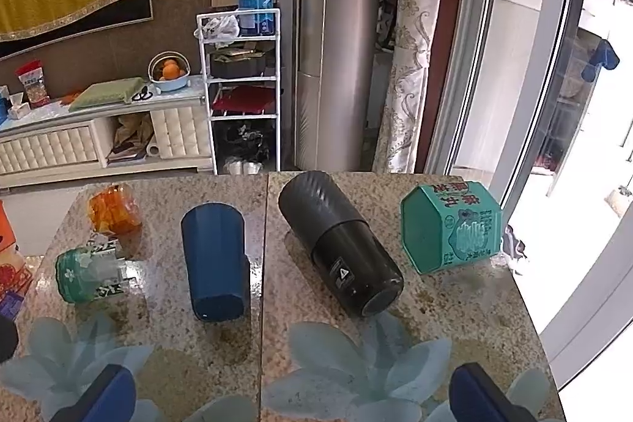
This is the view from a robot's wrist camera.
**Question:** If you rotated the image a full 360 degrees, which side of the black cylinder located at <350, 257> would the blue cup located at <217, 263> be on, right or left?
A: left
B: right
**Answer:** A

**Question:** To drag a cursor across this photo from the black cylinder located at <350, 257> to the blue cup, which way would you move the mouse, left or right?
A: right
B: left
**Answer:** B

